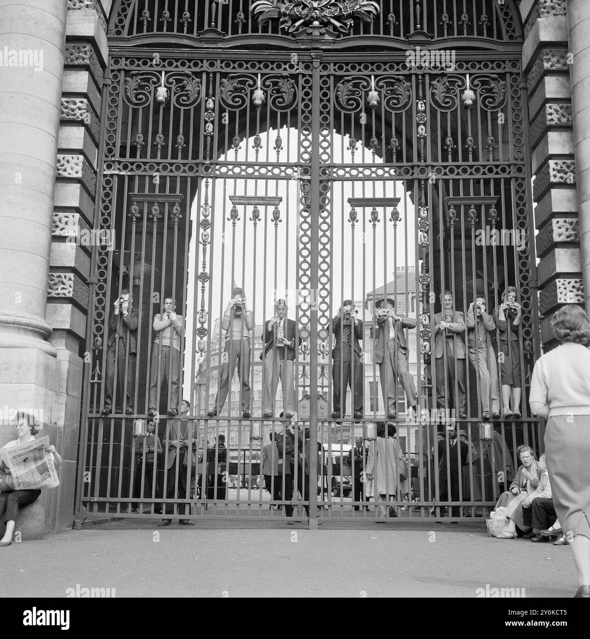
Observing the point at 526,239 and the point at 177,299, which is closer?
the point at 526,239

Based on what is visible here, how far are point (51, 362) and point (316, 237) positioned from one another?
4.06 metres

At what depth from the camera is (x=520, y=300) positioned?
35.9 ft

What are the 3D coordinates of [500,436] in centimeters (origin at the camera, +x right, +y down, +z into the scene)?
(299, 171, 1129)

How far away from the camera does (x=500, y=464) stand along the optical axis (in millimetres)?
12320

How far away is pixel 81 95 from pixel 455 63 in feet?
18.1

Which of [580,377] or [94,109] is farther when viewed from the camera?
[94,109]

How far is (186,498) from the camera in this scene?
10.3m

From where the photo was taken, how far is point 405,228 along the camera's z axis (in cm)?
1120

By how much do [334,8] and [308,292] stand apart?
4477 millimetres

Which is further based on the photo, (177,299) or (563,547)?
(177,299)

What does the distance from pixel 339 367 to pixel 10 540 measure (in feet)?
16.0

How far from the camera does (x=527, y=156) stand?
1128 centimetres

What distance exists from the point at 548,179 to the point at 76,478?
7471 millimetres

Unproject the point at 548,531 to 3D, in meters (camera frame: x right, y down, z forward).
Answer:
(3.11, 2.60, 9.52)

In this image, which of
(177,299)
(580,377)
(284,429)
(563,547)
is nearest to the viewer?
(580,377)

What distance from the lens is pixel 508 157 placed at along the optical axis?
39.2 feet

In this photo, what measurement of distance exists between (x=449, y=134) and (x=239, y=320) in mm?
4095

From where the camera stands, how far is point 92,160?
11.0 m

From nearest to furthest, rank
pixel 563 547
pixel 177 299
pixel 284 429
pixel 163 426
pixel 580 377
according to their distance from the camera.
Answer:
1. pixel 580 377
2. pixel 563 547
3. pixel 284 429
4. pixel 163 426
5. pixel 177 299

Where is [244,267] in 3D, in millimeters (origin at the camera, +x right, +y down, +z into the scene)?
(-712, -728, 10922)

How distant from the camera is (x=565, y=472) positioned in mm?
5289

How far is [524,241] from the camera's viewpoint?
36.5 ft
